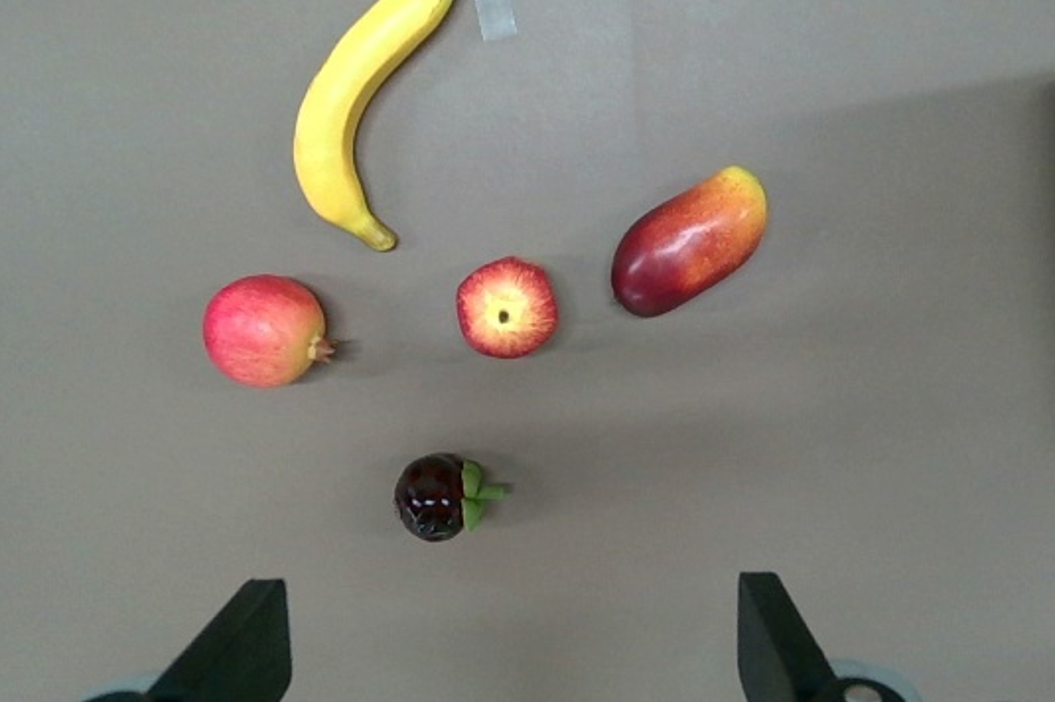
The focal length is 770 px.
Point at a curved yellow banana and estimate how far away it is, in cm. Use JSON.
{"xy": [387, 34], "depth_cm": 49.5}
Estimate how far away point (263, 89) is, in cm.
53.2
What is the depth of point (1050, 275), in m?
0.541
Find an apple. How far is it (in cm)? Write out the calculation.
Pixel: (505, 300)
Edge pixels: (459, 324), (553, 293)
Apparent size = sqrt((553 - 459)^2 + (324 - 293)^2) = 99 px
Actual size: about 6.5 cm
Depth = focal length * actual size / apparent size = 770 * 6.5 / 99 = 50.6 cm
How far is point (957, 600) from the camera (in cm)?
58.9
